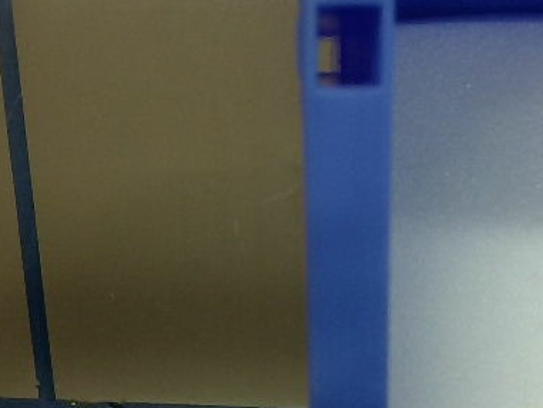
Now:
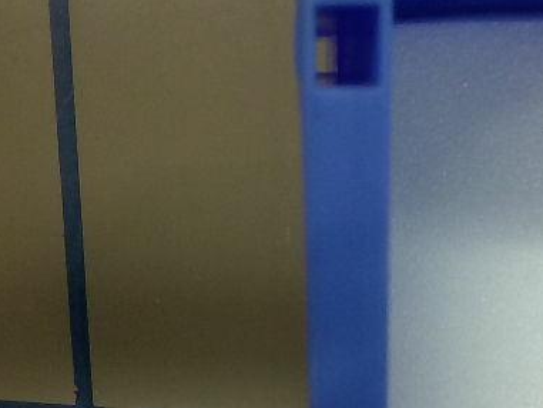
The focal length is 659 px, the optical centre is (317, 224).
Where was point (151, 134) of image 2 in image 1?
[99, 134]
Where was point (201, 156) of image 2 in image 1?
[149, 154]
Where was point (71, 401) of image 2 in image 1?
[34, 395]
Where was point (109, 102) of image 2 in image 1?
[56, 103]
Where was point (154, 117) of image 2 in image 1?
[101, 118]
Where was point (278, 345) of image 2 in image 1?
[232, 336]
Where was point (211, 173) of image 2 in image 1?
[159, 171]
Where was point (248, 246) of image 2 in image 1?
[198, 240]
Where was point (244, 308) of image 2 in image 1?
[197, 301]
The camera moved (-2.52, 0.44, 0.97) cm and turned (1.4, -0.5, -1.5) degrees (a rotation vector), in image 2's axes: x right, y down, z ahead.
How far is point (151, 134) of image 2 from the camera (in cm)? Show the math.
Same point in image 1: (99, 134)
Lens distortion: small
Without the rotation = (99, 134) rotated by (-1.4, 0.5, 1.5) degrees = (108, 145)
Parallax in x = 108 - 151 = -43 px
Pixels from centre = 108 - 317 = -209 px
Depth = (focal length * move right - pixels from centre * move ahead) / parallax = (659 * (-2.52) - (-209) * 0.97) / (-43) = (-1660.68 - (-202.73)) / (-43) = -1457.95 / (-43) = 33.9 cm
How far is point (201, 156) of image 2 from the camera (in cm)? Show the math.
Same point in image 1: (149, 154)
Lens distortion: small
Without the rotation = (149, 154) rotated by (-1.4, 0.5, 1.5) degrees = (157, 166)
Parallax in x = 157 - 201 = -44 px
Pixels from centre = 157 - 317 = -160 px
Depth = (focal length * move right - pixels from centre * move ahead) / parallax = (659 * (-2.52) - (-160) * 0.97) / (-44) = (-1660.68 - (-155.2)) / (-44) = -1505.48 / (-44) = 34.2 cm
